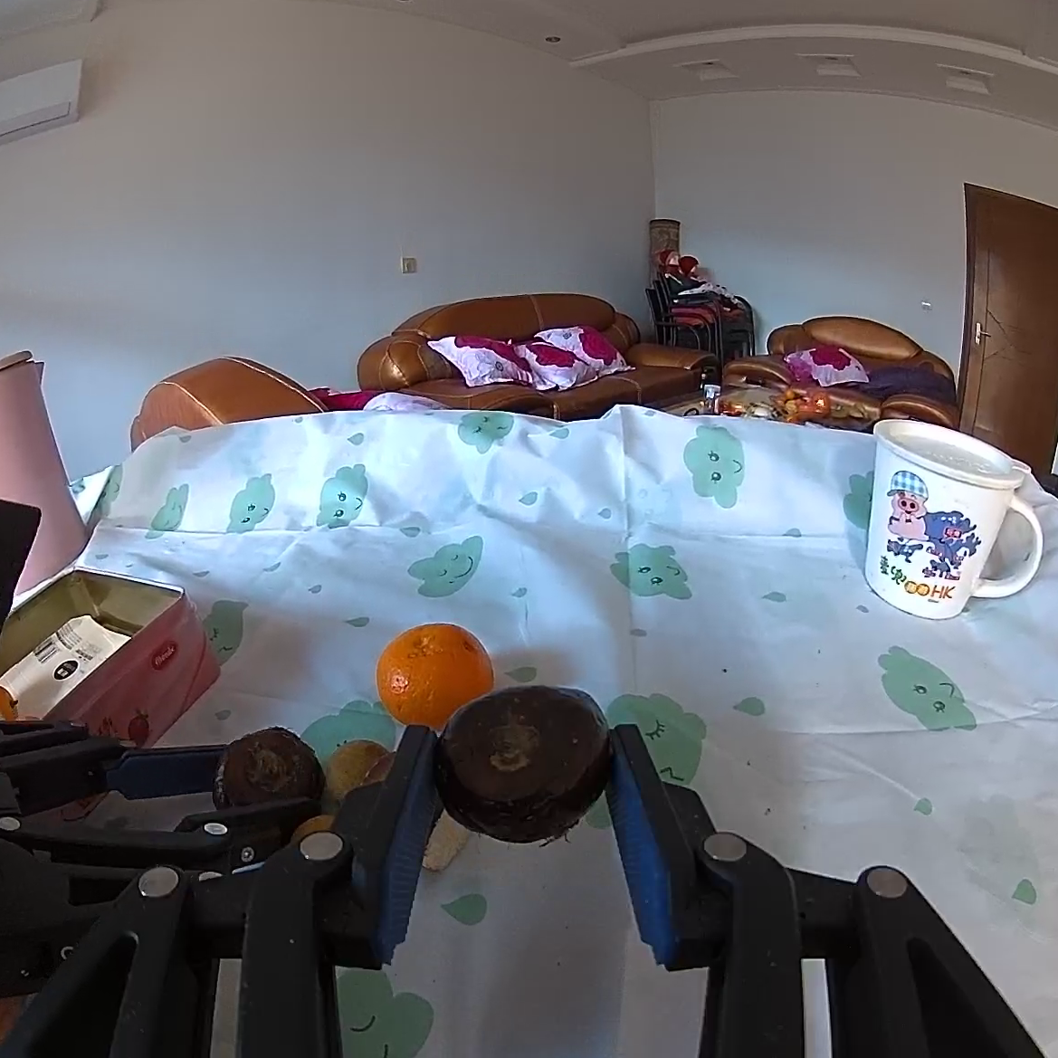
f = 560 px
Operator: Turn the picture a quarter turn counterclockwise: would the printed white mug be above or below the dark brown round fruit near (522, 759)?
Robot: above
Operator: A laser rangefinder at the camera fires one pulse that strikes both the printed white mug and the dark brown round fruit near (522, 759). Does the reflection off the printed white mug come back later?
Robot: yes
Operator: If the dark brown round fruit near (522, 759) should be pushed away from the printed white mug, do the fingers go on its left or right side in the camera image?
Robot: right
Operator: If the goal is to get the pink tin box near (140, 691) nearer the photo's vertical midline, should I tap its right or left side?
Robot: left
Operator: Which statement about distance from the camera is false: the printed white mug is nearer or the dark brown round fruit near (522, 759) is nearer?
Robot: the printed white mug is nearer
